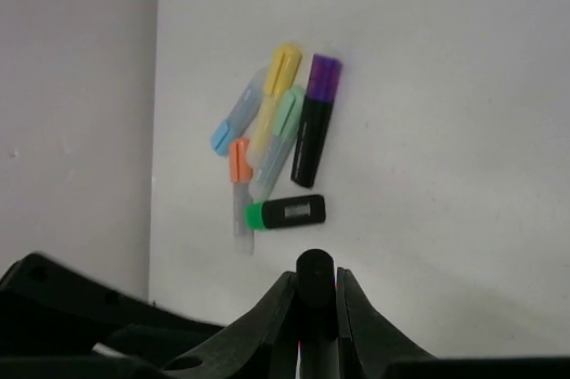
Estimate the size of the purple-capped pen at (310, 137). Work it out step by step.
Physical size ≈ 10.3 cm
Edges: (300, 185), (328, 56)
Apparent size = √((328 − 300)² + (185 − 56)²) = 132 px
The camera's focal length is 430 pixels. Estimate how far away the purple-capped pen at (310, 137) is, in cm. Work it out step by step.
Depth = focal length × physical size ÷ apparent size = 430 × 10.3 ÷ 132 = 33.6 cm
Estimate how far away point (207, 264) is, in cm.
52.4
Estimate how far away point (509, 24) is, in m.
0.226
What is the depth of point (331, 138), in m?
0.338
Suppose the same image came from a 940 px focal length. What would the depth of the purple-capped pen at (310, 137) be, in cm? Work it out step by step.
Depth = focal length × physical size ÷ apparent size = 940 × 10.3 ÷ 132 = 73.3 cm
